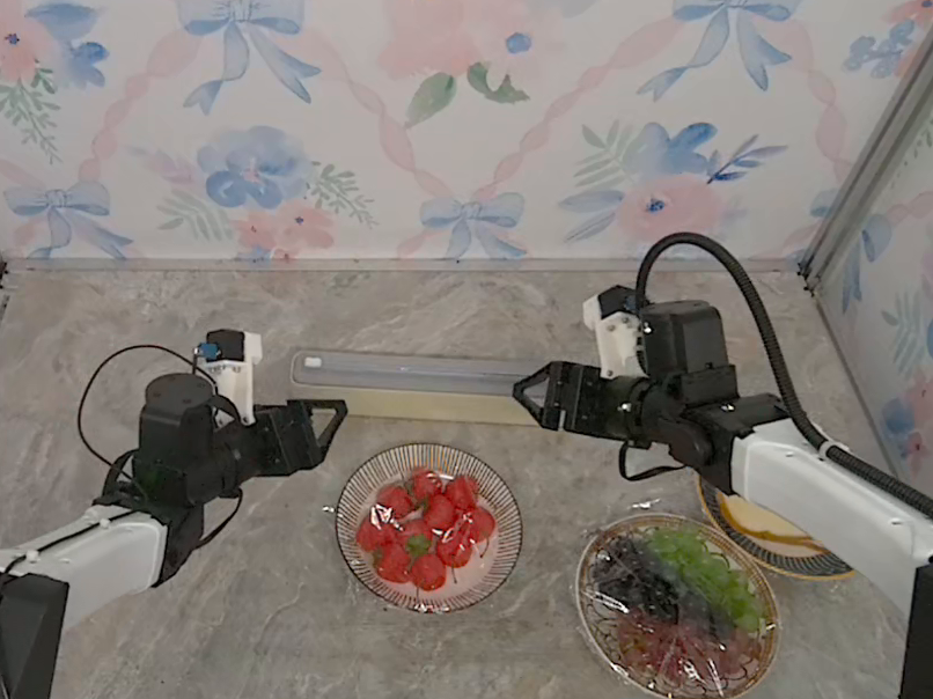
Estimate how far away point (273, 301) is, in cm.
120.0
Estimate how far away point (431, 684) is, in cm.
86.8
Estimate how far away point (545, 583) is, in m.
0.935
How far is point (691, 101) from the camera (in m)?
1.070
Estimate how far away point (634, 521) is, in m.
0.950
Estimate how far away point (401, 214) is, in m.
1.212
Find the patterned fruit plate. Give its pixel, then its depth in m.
(604, 647), 0.863 m
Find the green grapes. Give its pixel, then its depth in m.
(690, 552), 0.915 m
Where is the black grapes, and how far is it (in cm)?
(629, 571), 90.1 cm
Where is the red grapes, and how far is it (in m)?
(681, 655), 0.841 m
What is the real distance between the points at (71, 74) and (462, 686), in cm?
82.4
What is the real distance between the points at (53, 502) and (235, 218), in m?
0.459
